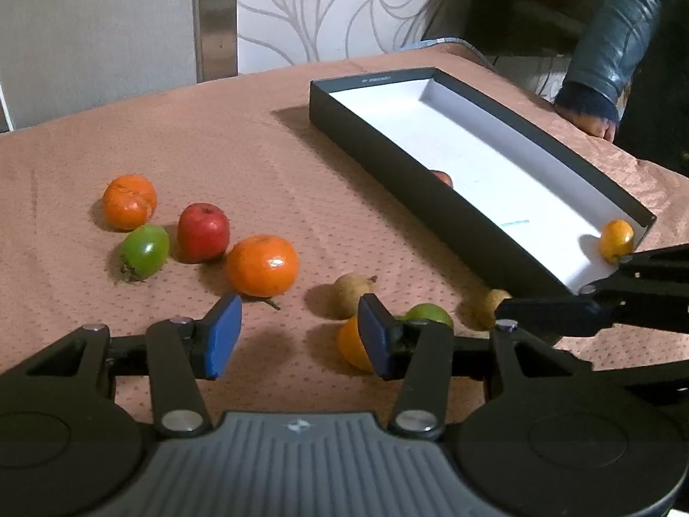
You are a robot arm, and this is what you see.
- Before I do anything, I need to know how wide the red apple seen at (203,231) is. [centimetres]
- 3.3 cm.
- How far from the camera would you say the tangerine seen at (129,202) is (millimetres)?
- 244 mm.
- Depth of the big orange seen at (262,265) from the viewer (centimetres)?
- 20.4 cm.
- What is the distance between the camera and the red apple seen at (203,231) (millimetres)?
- 226 mm.
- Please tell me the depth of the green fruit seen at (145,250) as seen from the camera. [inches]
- 8.5 in.
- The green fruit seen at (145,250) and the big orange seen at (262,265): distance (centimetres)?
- 7.1 cm.
